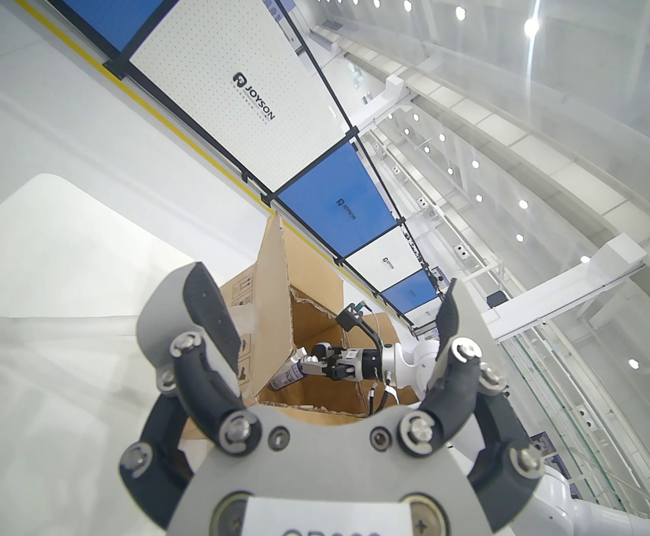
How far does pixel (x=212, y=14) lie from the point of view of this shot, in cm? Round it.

148 centimeters

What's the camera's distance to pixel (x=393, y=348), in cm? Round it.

44 centimeters

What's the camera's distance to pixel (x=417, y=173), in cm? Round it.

676 centimeters

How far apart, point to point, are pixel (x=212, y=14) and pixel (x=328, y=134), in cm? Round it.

116 centimeters

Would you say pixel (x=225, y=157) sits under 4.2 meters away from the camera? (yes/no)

Yes

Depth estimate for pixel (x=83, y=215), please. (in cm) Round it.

37 centimeters

